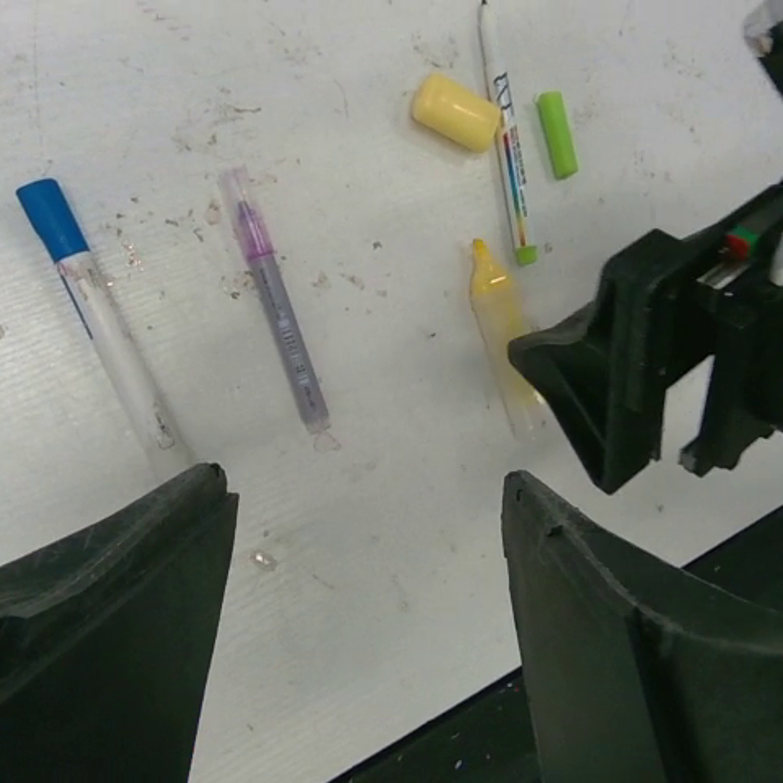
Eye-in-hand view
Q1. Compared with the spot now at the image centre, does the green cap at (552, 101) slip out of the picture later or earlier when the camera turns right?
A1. Later

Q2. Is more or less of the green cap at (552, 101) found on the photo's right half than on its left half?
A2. More

